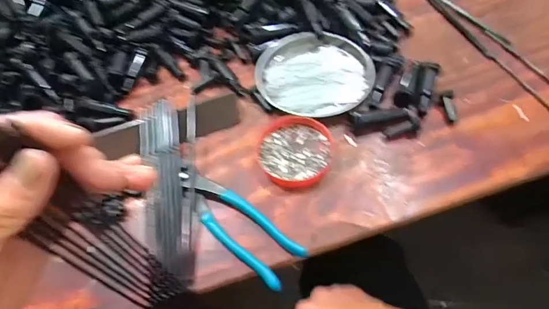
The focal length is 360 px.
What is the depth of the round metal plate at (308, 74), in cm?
43.1
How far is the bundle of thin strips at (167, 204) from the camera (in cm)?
37.5
